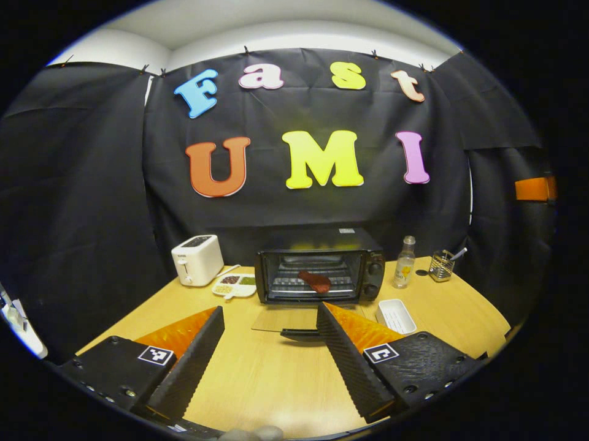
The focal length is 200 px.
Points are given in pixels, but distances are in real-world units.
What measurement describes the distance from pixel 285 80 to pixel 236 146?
1.494 ft

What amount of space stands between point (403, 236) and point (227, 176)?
0.846 metres

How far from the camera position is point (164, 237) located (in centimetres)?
80.4

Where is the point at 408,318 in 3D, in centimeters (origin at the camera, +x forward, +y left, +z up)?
(33.3, -26.6, -24.3)

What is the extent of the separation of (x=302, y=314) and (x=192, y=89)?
118.8 centimetres

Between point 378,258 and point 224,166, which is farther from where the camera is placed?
point 224,166

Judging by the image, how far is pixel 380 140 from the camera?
29.78 inches

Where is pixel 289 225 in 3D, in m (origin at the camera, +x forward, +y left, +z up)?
(0.804, 0.021, -0.021)

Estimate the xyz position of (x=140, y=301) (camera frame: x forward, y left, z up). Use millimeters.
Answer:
(627, 704, -434)

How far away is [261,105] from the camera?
2.400 feet

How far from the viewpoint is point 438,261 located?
526mm

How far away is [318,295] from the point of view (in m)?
0.491

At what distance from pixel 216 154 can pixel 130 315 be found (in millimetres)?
783

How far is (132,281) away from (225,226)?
0.535 metres

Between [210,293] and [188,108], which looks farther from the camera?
[188,108]

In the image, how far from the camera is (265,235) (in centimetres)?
80.5

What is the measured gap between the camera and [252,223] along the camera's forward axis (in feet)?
2.623

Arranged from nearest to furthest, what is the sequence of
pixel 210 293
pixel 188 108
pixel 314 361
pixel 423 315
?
1. pixel 314 361
2. pixel 423 315
3. pixel 210 293
4. pixel 188 108

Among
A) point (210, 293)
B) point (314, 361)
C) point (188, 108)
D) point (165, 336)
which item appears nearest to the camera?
point (165, 336)

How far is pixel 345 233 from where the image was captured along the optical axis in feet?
1.905

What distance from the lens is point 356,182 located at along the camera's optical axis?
31.06 inches

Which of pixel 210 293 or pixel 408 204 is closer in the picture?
pixel 210 293

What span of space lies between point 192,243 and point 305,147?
0.622 meters
